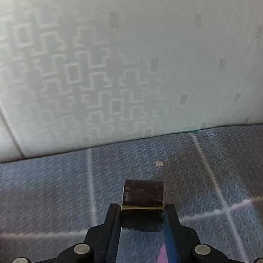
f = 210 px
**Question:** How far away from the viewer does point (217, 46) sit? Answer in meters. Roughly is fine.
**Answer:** The depth is 0.15 m.

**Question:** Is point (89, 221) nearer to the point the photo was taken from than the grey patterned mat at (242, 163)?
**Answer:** yes

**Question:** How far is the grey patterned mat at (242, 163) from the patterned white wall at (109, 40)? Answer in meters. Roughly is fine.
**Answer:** Best guess: 0.16 m.

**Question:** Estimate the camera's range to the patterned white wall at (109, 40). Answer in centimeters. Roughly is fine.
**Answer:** That's 14 cm.

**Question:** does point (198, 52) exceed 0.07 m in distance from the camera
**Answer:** yes

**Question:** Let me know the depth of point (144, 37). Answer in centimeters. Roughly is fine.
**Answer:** The depth is 14 cm.

